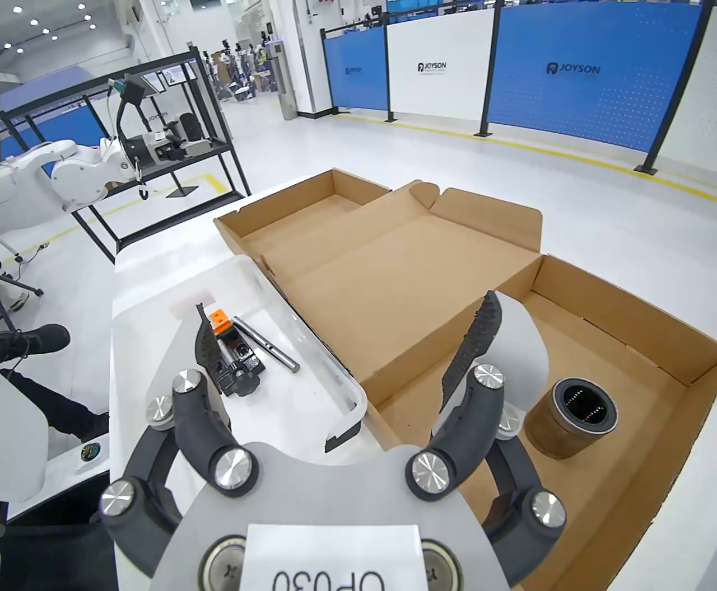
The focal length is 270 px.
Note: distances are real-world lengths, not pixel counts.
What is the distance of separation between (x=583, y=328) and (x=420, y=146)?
9.361ft

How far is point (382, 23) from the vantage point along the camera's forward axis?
284.5 cm

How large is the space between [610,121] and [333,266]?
8.880 feet

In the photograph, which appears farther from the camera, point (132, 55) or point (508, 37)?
point (132, 55)

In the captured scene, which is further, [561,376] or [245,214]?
[245,214]

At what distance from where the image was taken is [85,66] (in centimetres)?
395.3

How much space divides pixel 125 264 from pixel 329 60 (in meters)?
4.400

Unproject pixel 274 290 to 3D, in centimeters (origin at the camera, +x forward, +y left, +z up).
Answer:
(33.6, 8.5, 0.3)

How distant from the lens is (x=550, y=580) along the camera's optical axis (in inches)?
7.52

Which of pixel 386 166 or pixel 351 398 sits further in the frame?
pixel 386 166

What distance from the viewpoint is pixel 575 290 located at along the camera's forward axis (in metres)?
0.336

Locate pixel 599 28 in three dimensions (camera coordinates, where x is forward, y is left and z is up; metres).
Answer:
(1.511, -1.725, 1.777)

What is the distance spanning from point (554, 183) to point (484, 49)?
140.8 cm

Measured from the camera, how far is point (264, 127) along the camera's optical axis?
4.424 metres

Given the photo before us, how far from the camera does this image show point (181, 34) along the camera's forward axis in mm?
4084

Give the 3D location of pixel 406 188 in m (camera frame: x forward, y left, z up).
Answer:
(0.526, -0.124, 0.206)

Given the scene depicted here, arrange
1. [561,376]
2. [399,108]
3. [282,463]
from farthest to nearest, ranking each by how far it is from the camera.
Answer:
[399,108], [561,376], [282,463]

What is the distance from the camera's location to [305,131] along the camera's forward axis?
379.9cm

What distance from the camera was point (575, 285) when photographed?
0.333 metres

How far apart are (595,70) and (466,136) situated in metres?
1.130

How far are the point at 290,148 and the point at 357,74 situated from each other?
1.360 meters

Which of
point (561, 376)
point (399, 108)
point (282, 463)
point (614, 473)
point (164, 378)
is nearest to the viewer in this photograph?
point (282, 463)

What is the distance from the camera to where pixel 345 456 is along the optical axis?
280mm
